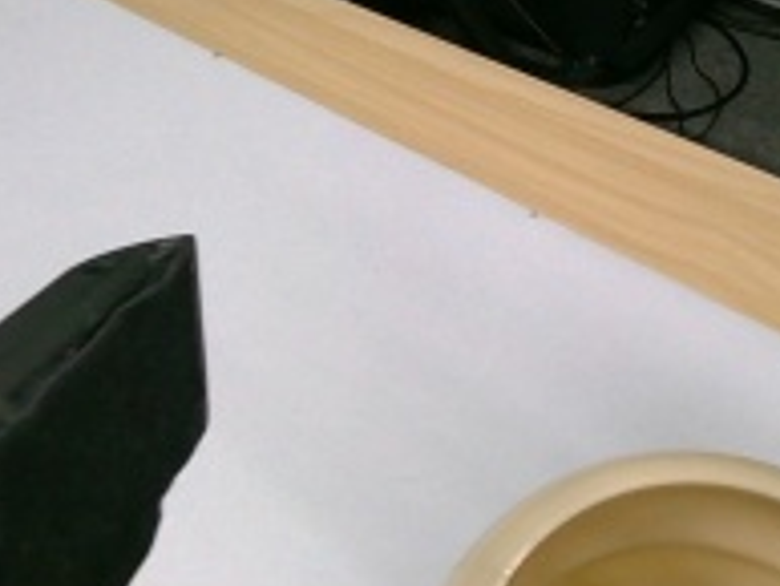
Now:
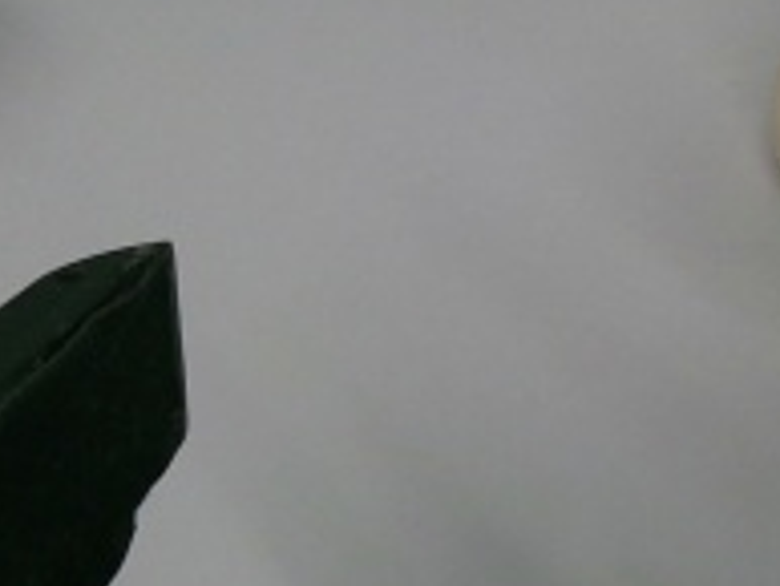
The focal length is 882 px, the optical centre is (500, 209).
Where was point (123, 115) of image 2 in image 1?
out of view
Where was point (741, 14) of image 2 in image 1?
[435, 552]
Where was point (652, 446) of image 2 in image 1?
out of view
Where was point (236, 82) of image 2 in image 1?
out of view
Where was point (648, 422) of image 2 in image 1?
out of view
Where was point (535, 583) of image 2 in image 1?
out of view
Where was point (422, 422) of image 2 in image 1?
out of view
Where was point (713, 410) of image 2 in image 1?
out of view
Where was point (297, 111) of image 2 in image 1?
out of view
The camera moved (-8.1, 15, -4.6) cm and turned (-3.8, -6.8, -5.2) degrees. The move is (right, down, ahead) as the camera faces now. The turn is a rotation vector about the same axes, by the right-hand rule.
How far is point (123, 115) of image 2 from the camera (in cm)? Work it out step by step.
Same point in image 1: out of view, so can't triangulate
Depth by eye ≈ 29.5 cm
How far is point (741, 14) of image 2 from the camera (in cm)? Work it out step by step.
Same point in image 1: (435, 552)
Lens distortion: small
Without the rotation = (435, 552) rotated by (3.8, 6.8, 5.2) degrees = (513, 483)
Disparity in y = 483 - 14 = 469 px
Pixels from centre = 483 - 209 = 274 px
Depth = (focal length × move down - pixels from centre × move ahead) / disparity = (882 × 15 - 274 × (-4.6)) / 469 = (13230 - (-1260.4)) / 469 = 14490.4 / 469 = 30.9 cm
